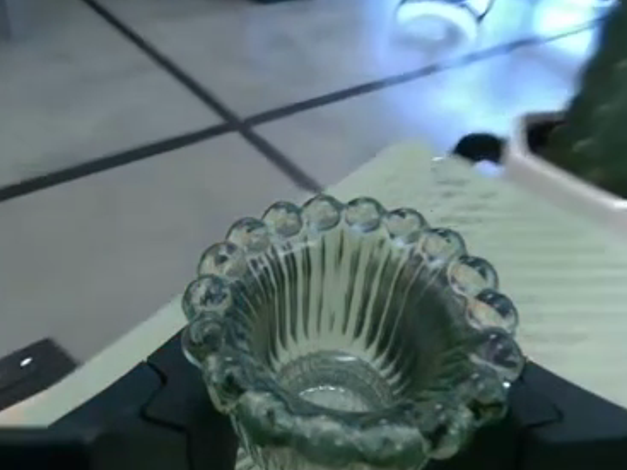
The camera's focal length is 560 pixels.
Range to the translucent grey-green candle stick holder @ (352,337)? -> ~10.1 centimeters
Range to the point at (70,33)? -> ~290.8 centimeters
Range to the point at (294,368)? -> ~10.2 centimeters
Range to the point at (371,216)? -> ~9.2 centimeters
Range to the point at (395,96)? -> ~267.1 centimeters
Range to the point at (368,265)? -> ~9.4 centimeters
